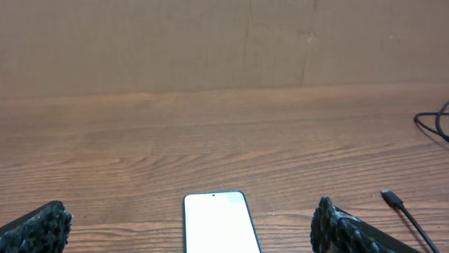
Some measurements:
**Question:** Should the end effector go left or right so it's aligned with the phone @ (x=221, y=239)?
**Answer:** right

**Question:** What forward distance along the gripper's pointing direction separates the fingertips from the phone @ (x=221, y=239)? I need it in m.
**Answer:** 0.119 m

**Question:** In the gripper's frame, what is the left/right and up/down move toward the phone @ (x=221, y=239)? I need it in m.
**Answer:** 0.029 m to the right / 0.154 m down

